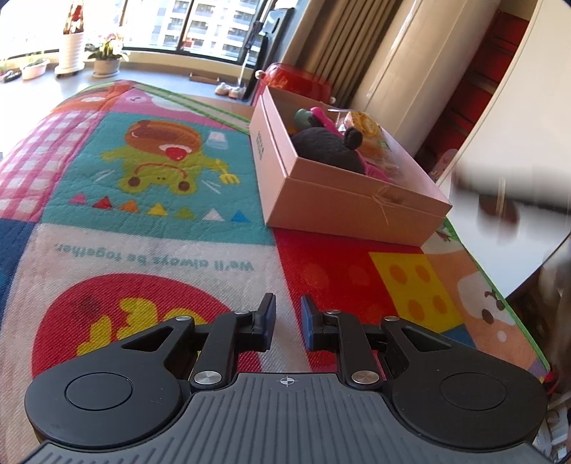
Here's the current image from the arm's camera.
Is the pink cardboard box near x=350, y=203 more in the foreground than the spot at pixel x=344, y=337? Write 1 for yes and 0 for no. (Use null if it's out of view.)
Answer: 0
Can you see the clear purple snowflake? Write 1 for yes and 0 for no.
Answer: 0
